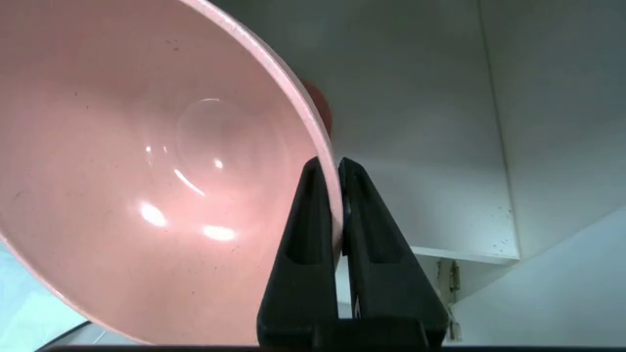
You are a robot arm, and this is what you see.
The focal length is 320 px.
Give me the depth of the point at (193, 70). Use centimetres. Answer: 13.5 centimetres
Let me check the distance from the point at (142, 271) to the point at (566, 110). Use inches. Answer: 10.2 inches
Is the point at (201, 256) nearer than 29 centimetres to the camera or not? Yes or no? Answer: yes
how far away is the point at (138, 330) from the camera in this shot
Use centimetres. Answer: 14.5 centimetres
